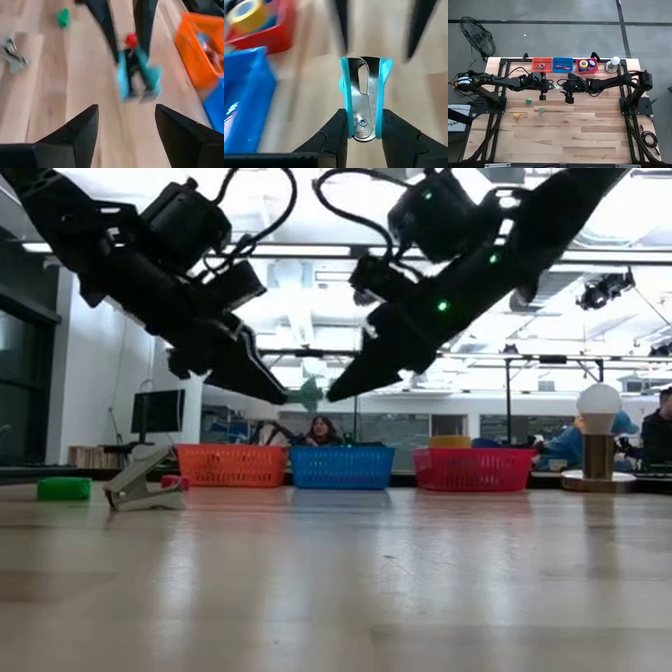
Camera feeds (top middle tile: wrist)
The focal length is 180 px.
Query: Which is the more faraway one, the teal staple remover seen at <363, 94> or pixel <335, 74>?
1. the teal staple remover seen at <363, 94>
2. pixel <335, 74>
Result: 2. pixel <335, 74>
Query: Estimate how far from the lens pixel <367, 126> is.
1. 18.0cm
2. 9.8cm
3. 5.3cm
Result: 2. 9.8cm
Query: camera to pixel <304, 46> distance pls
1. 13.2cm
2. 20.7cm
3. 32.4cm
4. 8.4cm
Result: 3. 32.4cm
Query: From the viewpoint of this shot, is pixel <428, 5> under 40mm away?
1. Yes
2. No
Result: 2. No
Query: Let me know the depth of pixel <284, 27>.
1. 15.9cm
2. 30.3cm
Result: 2. 30.3cm
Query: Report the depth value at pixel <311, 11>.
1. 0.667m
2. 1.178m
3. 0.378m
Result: 3. 0.378m
